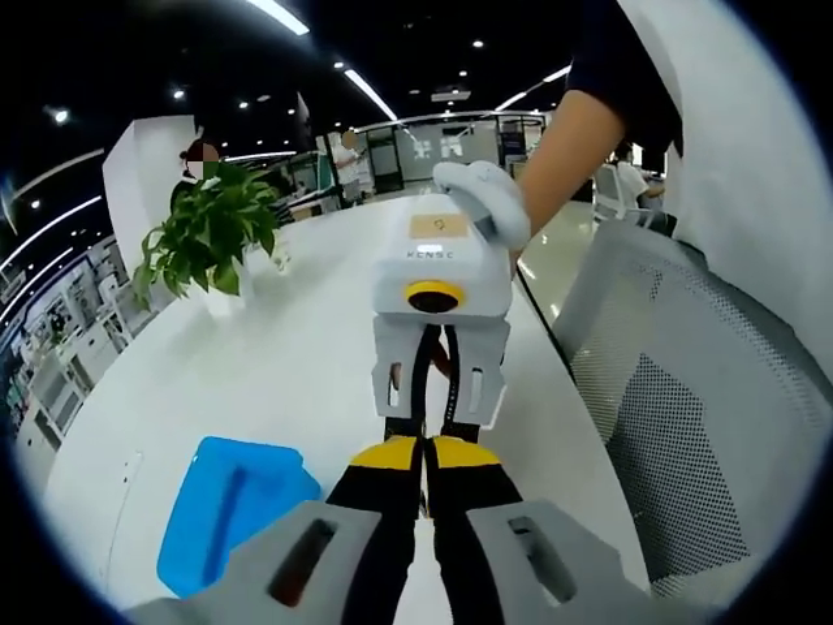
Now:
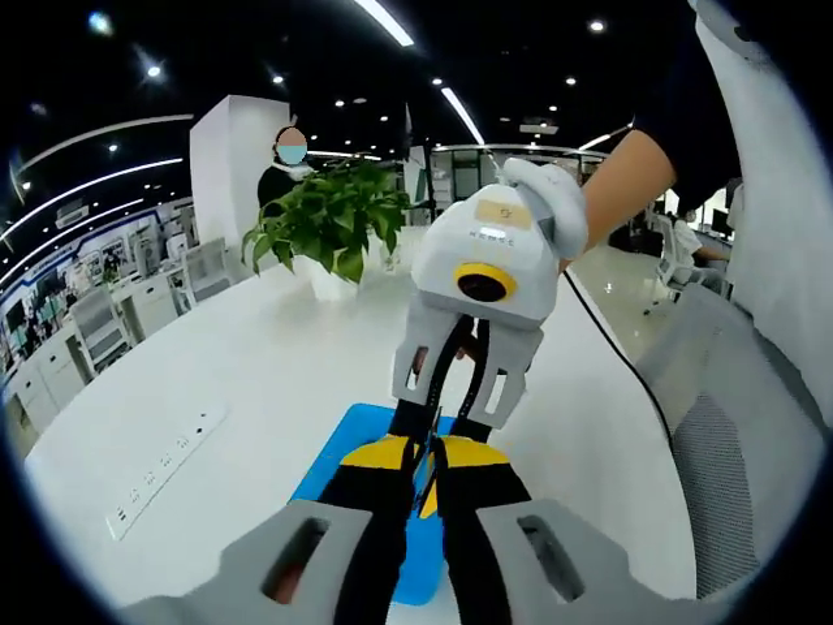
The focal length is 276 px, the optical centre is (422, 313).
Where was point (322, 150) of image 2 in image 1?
[235, 155]
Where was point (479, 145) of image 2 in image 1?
[392, 121]
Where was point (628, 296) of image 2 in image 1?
[565, 243]
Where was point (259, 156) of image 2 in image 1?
[169, 174]
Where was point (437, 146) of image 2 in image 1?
[351, 129]
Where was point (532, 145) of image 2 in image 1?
[447, 112]
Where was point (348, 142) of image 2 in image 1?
[260, 142]
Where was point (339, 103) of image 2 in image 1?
[242, 105]
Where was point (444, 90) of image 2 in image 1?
[348, 72]
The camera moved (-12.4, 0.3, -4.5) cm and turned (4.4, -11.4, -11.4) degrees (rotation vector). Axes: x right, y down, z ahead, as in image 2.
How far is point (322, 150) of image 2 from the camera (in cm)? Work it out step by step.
Same point in image 1: (235, 155)
Lens distortion: too large to triangulate
Depth by eye ≈ 440.8 cm
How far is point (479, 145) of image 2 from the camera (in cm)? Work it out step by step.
Same point in image 1: (392, 121)
Lens distortion: too large to triangulate
Depth by eye ≈ 491.8 cm
